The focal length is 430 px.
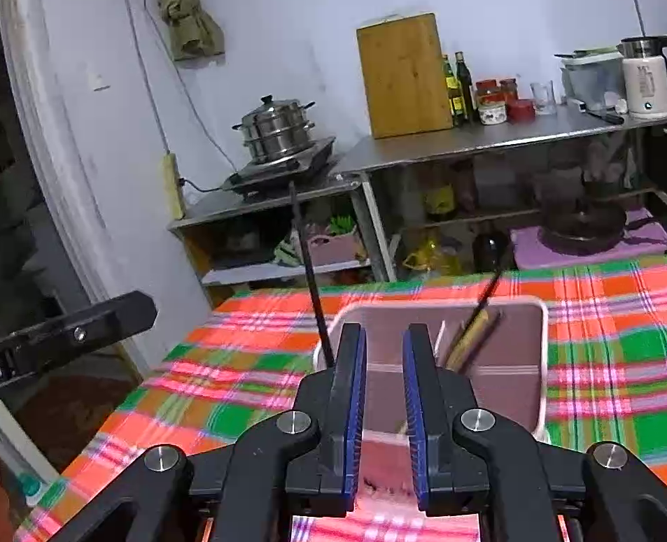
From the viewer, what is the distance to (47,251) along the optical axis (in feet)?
5.655

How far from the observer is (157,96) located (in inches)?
55.86

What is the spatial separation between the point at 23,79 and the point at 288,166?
95.6cm

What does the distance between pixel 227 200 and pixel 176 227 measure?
0.211 m

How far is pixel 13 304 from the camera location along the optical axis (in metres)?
2.422

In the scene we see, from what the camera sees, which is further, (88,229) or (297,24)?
(297,24)

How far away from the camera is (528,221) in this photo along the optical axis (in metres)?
1.441

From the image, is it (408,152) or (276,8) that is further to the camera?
(276,8)

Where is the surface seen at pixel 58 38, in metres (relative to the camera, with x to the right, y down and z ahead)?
(-0.900, -0.692, 1.009)

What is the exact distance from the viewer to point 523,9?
1.224m

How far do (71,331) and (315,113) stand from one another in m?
1.643

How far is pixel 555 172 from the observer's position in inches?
53.51

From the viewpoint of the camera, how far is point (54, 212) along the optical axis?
124.5 centimetres

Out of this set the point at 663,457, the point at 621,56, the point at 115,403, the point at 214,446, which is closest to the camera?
the point at 663,457

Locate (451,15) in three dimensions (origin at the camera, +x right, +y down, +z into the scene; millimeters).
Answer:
(411, -922, 1320)

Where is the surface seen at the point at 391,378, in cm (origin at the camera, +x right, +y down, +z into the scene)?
(3.7, 7.0, 27.5)

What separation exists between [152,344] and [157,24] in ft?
4.010

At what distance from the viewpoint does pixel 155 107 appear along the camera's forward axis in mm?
1417

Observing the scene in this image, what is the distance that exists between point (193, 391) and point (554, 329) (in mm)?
431

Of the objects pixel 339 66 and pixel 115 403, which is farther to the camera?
pixel 115 403

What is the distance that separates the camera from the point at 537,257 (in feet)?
4.099

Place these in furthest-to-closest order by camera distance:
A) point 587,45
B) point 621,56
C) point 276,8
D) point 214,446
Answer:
point 276,8 → point 587,45 → point 621,56 → point 214,446

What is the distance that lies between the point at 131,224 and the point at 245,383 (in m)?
1.059
